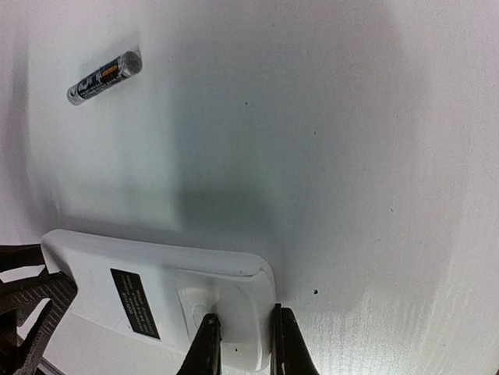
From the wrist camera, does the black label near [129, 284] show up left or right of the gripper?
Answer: left
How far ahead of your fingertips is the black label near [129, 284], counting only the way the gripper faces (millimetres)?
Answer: 9 millimetres
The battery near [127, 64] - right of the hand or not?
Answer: no
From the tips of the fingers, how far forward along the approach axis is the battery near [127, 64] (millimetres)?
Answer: 24 millimetres
